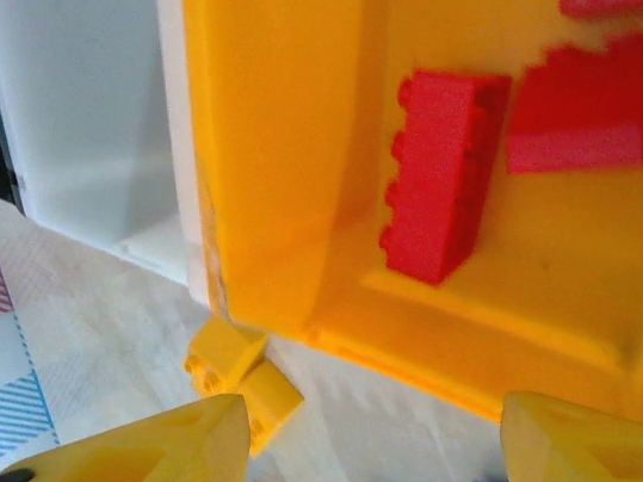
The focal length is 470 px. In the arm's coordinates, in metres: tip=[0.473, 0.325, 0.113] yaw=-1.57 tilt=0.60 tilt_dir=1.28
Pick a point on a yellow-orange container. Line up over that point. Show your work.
Yellow-orange container: pixel (289, 131)
Where the gripper would land: (509, 279)
Offset right in the picture ≈ -0.047 m
Offset up in the picture ≈ 0.052 m
Picture right, in the arm's axes = (cos(yaw), sin(yaw)) = (cos(-1.57), sin(-1.57)) = (0.001, -1.000)
Picture up, in the arm's axes = (-sin(yaw), cos(yaw)) = (1.000, 0.001)
Move = offset right × picture right + offset up × picture up = -0.047 × (0.001, -1.000) + 0.052 × (1.000, 0.001) = (0.052, 0.047) m
Goal = tip + move = (0.473, 0.325) + (0.052, 0.047) = (0.525, 0.372) m
Distance to move = √(0.052² + 0.047²) = 0.070 m
Lined up to begin with (within 0.02 m)? 0.070 ≥ 0.02, so no
